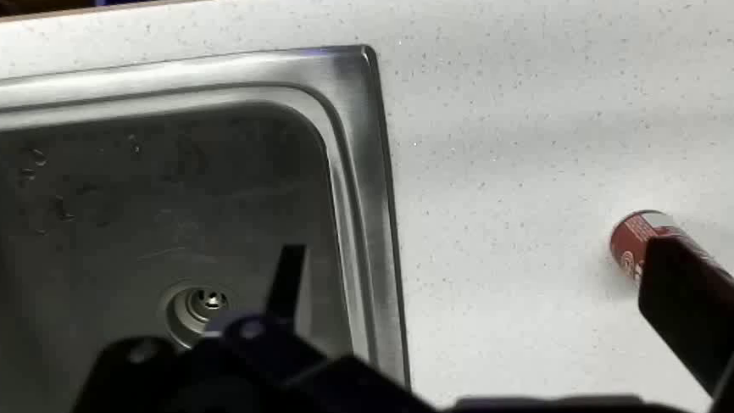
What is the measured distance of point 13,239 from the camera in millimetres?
639

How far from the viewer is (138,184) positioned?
623 millimetres

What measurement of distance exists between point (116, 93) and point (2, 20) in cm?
9.3

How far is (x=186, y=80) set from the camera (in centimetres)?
46.5

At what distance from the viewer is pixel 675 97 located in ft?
1.60

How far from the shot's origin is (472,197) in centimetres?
51.4

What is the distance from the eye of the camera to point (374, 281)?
1.702 feet

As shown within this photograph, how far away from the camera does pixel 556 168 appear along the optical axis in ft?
1.66

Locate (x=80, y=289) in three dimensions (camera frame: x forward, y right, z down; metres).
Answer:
(0.674, -0.312, 0.091)

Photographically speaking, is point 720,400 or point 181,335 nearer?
point 720,400

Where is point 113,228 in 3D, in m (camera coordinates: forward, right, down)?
(0.643, -0.263, 0.023)

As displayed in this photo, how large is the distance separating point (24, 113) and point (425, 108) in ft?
0.99

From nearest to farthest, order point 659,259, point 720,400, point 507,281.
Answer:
point 720,400, point 659,259, point 507,281

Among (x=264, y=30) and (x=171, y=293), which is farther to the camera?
(x=171, y=293)

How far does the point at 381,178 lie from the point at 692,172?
10.05 inches

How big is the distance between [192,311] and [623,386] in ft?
1.52

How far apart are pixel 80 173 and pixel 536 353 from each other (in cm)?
47.6

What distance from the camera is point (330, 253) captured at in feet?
1.98

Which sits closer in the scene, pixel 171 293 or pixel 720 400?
pixel 720 400

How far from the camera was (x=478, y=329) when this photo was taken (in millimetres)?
566

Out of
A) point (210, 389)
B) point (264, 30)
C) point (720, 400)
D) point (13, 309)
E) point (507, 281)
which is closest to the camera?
point (720, 400)

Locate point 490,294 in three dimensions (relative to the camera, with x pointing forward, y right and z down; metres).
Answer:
(0.551, 0.109, 0.078)

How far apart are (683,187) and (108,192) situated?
0.53 meters
